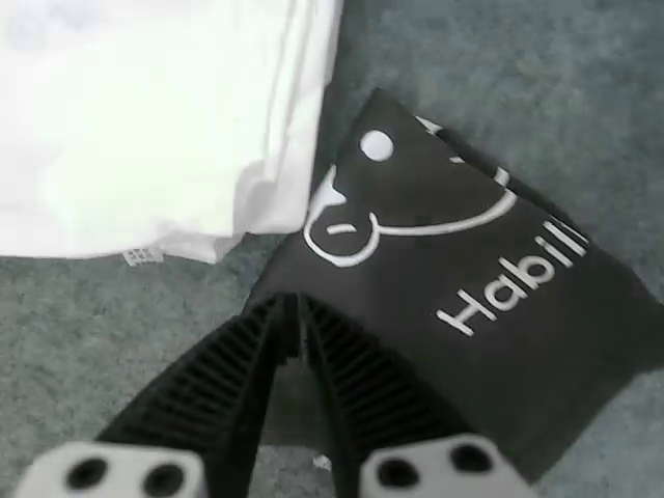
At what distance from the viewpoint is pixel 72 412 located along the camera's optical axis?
0.215 meters

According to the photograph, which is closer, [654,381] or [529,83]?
[529,83]

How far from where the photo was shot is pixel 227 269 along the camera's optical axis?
0.198m

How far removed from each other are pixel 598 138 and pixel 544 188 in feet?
0.093

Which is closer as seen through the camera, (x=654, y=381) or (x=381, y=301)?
(x=381, y=301)

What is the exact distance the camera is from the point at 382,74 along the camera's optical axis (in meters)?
0.177

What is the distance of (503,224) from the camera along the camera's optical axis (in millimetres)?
177

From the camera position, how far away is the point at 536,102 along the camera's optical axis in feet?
0.612

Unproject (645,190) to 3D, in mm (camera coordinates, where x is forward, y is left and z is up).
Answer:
(205, -138, 23)

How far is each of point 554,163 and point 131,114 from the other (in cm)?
16.5

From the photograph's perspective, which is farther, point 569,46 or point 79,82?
point 569,46

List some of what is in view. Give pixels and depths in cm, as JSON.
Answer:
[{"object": "black shirt", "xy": [467, 301], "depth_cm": 19.3}]

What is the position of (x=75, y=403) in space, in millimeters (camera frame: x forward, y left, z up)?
(214, 113, -72)

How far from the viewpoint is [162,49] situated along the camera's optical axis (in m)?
0.156

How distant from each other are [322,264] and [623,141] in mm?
135

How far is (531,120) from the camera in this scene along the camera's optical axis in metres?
0.189

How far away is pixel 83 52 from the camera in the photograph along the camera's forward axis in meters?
0.156
